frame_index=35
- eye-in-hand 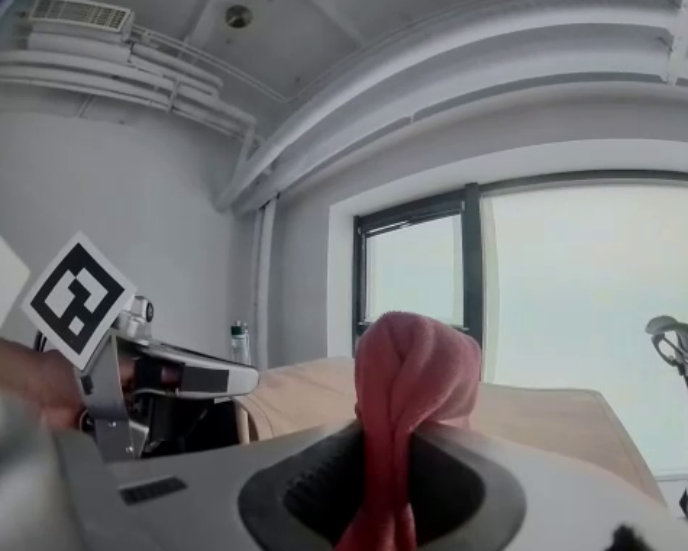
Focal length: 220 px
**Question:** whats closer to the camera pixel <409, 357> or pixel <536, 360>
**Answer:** pixel <409, 357>

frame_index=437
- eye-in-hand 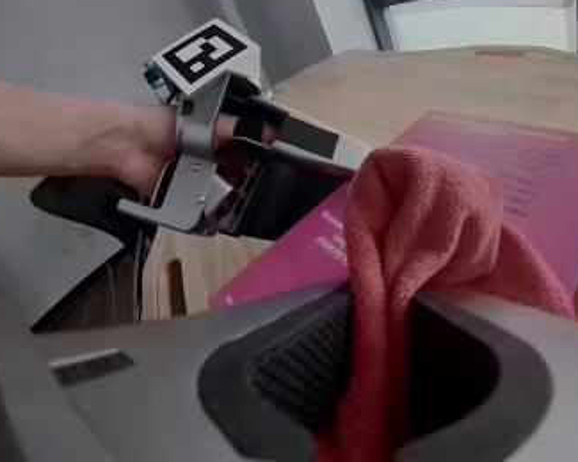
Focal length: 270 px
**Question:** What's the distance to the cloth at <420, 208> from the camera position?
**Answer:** roughly 8.8 centimetres

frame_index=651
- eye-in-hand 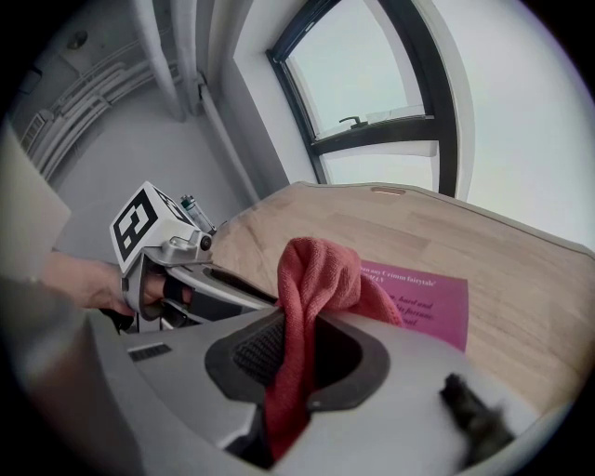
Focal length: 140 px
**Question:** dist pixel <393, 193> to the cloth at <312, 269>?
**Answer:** roughly 38.8 centimetres

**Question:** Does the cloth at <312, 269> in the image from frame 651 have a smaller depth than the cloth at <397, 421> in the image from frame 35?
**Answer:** no

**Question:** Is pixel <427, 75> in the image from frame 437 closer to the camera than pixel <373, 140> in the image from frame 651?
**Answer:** yes

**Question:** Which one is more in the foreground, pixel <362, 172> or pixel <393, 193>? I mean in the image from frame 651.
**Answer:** pixel <393, 193>

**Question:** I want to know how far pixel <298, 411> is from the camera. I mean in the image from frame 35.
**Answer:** roughly 59.0 centimetres

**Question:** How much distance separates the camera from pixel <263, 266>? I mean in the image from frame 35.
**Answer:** roughly 190.5 centimetres

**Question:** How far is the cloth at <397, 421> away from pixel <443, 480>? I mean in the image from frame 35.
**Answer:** roughly 3.0 centimetres

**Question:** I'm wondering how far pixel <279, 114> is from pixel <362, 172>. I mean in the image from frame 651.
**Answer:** roughly 72.5 centimetres

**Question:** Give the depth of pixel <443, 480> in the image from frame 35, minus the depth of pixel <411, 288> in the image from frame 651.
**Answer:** -4.1 centimetres

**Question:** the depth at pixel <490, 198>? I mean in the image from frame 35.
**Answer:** roughly 115.0 centimetres

